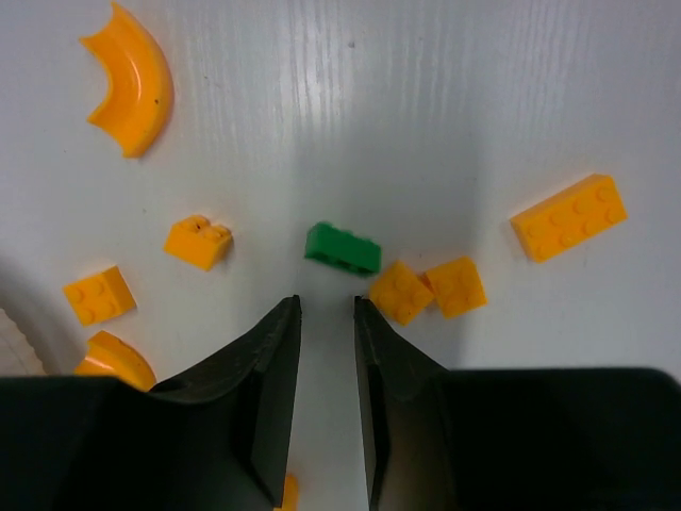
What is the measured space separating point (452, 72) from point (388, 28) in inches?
0.95

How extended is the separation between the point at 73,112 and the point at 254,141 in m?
0.060

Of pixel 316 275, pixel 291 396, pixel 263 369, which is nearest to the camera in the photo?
pixel 263 369

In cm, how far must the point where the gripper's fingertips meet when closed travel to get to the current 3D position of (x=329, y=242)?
2.5

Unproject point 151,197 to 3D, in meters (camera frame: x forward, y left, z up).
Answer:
(0.142, 0.066, 0.020)

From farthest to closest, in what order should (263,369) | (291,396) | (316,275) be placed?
(316,275) > (291,396) > (263,369)

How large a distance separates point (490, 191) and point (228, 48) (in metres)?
0.096

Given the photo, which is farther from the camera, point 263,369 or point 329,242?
point 329,242

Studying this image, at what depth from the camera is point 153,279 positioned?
14.9 centimetres

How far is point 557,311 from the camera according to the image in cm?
15.0

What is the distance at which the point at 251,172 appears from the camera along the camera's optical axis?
139 mm

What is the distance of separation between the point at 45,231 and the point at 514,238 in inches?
6.46

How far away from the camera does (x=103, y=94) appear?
0.133 meters

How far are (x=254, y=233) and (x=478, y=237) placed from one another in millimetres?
77

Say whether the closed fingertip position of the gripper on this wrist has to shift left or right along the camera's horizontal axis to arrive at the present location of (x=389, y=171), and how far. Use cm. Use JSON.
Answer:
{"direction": "right", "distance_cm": 2.2}

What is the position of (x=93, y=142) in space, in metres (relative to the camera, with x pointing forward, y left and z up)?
(0.137, 0.083, 0.038)

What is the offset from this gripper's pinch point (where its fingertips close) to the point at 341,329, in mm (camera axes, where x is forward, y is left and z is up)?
(4, -5, -8)

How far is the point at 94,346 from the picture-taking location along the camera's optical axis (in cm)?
15.1

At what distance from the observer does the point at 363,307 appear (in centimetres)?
13.1

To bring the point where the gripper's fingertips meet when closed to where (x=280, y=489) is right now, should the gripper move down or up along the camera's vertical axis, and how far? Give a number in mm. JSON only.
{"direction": "down", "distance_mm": 42}

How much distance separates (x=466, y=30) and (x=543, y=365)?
120mm

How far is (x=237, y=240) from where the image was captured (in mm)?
145

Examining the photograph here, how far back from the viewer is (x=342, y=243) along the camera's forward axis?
0.140 metres

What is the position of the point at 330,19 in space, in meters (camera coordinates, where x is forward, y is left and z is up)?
(0.127, 0.004, 0.072)

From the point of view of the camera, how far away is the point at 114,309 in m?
0.144

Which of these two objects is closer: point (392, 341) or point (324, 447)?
point (392, 341)
